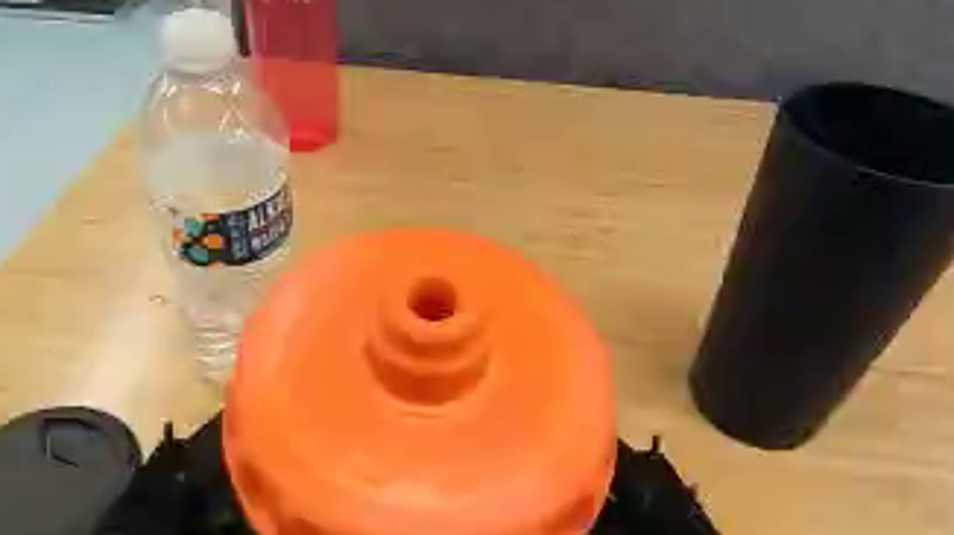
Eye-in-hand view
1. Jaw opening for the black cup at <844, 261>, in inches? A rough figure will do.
3 in
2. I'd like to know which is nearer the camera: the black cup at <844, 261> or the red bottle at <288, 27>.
the black cup
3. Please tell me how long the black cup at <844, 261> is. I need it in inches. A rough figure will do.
7 in
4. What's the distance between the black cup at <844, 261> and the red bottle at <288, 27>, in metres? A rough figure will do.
0.39 m
